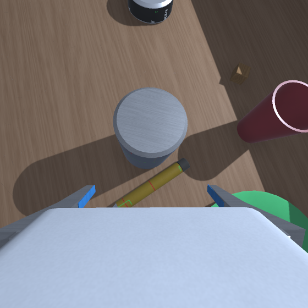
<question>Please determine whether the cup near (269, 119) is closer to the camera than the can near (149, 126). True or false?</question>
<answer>false</answer>
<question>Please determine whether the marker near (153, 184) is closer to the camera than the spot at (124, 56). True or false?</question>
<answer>true</answer>
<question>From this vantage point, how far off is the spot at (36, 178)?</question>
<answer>Depth: 24.1 centimeters.</answer>
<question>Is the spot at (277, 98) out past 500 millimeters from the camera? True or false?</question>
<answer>false</answer>
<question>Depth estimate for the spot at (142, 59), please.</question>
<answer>I'd estimate 29.6 centimeters.</answer>
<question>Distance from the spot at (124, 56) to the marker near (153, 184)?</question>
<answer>Estimated: 23.2 centimeters.</answer>
